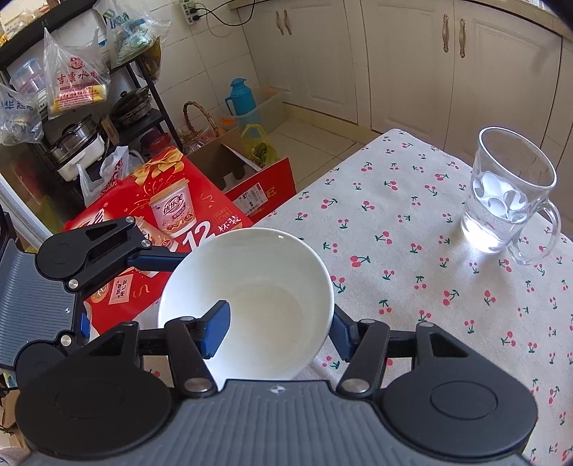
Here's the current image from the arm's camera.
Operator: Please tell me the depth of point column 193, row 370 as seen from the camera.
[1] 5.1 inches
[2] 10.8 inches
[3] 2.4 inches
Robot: [3]
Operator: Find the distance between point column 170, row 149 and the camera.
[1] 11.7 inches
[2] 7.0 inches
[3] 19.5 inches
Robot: [3]
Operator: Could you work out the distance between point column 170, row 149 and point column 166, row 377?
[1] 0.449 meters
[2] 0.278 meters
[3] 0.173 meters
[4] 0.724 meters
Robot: [1]
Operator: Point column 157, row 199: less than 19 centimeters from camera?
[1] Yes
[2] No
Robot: [2]
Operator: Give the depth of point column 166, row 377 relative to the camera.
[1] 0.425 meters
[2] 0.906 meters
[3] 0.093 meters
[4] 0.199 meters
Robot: [4]
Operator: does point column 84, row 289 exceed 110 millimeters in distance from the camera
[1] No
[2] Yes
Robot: [2]
